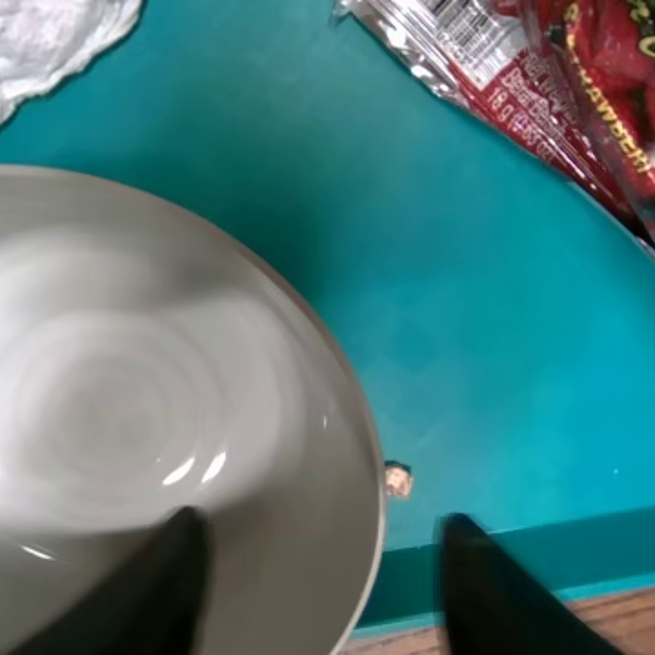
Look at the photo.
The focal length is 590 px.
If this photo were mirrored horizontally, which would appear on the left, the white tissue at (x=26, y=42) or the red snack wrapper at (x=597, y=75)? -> the red snack wrapper
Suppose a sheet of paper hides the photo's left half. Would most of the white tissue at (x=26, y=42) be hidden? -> yes
